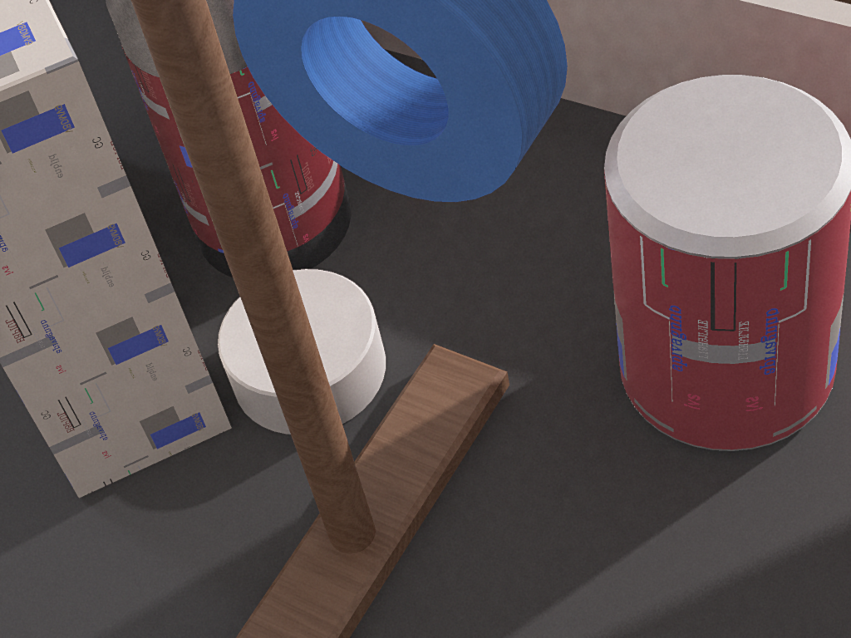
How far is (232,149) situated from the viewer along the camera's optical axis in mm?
388

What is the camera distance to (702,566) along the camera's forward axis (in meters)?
0.528

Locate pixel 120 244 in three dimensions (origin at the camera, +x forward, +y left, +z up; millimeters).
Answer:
(500, 93, 23)

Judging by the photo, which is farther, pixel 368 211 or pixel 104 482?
pixel 368 211

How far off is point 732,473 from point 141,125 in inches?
11.68

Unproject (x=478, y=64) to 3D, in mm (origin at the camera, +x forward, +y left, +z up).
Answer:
(290, -9, 45)

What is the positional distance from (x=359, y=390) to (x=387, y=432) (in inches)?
0.84

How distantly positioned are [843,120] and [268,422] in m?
0.236

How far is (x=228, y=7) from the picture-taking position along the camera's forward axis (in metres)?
0.528

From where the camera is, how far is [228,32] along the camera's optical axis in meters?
0.531

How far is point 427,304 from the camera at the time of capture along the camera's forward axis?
0.610 m

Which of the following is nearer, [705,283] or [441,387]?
[705,283]

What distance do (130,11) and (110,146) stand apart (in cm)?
8.0

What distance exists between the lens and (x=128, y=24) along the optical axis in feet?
1.758

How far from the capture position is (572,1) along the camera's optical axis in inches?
24.40

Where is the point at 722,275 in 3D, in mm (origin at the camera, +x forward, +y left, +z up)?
(475, -86, 13)

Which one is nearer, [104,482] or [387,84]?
[387,84]

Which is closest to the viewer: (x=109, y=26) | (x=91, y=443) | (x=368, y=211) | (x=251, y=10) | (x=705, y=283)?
(x=251, y=10)

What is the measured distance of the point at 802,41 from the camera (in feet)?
1.896

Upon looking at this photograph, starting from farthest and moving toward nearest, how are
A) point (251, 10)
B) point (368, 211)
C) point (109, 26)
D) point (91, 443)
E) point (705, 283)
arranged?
1. point (109, 26)
2. point (368, 211)
3. point (91, 443)
4. point (705, 283)
5. point (251, 10)

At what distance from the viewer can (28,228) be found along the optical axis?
48.0cm

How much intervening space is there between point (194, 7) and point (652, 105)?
0.191 metres

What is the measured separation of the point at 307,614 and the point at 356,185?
196mm
